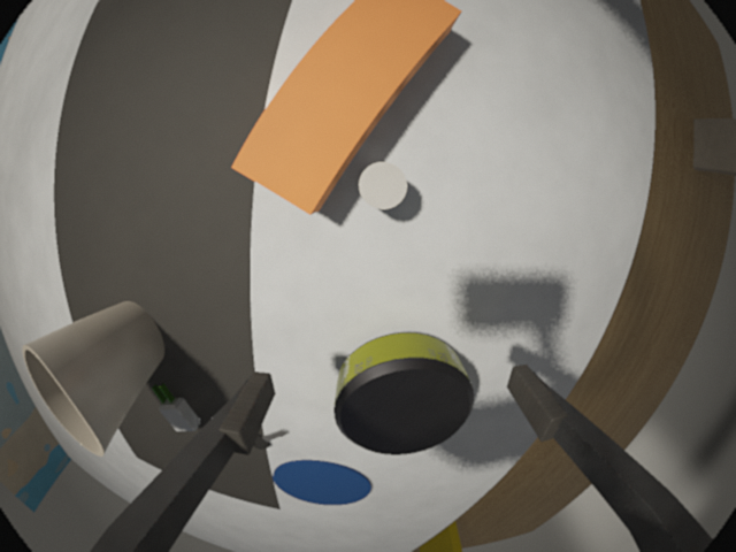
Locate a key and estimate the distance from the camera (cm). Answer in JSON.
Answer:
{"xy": [266, 438], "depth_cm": 19.1}

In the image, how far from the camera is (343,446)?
0.20 metres

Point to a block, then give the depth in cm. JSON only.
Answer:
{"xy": [340, 96], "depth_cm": 9.9}

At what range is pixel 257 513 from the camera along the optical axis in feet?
0.85

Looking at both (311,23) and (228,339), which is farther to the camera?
(228,339)

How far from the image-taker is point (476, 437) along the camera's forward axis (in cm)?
19.8

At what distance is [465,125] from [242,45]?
138mm

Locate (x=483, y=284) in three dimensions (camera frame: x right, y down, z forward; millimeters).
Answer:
(70, 5, 153)

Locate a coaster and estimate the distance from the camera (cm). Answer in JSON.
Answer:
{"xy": [322, 482], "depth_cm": 21.2}

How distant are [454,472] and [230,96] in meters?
0.36

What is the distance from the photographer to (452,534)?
137.0 cm

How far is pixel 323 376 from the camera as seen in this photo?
0.563 ft

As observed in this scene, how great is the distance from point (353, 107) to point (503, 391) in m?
0.21

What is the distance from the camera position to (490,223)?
141mm

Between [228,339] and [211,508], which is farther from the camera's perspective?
[211,508]

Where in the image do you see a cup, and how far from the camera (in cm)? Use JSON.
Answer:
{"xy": [101, 368], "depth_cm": 9.4}

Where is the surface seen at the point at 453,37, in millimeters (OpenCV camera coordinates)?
(49, -136, 106)

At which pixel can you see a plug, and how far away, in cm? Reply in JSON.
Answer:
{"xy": [176, 411], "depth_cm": 16.8}

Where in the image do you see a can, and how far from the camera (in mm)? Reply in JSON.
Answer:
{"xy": [401, 395], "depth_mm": 134}

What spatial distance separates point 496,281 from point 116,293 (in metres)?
0.28

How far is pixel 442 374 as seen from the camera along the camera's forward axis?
0.13 meters

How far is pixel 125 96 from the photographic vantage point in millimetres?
105

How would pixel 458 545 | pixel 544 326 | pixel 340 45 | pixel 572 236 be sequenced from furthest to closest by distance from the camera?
pixel 458 545 → pixel 544 326 → pixel 572 236 → pixel 340 45
